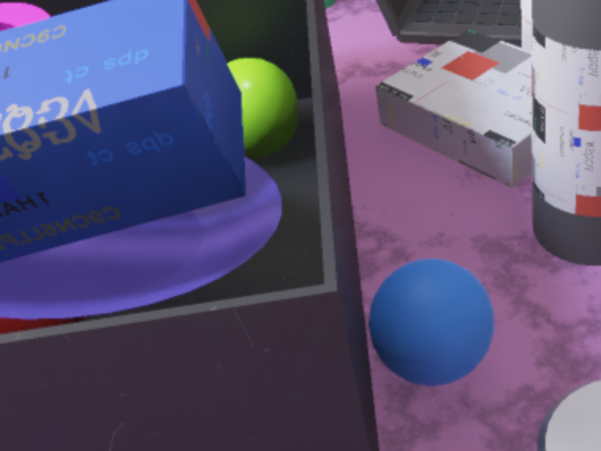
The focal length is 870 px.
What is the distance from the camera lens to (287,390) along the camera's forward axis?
324 mm

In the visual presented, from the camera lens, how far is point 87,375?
31.5cm

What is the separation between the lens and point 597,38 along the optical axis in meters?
0.413

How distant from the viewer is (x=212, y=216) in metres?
0.505

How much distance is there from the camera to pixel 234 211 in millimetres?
500

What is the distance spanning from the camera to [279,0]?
0.650m

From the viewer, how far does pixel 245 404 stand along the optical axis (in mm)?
328
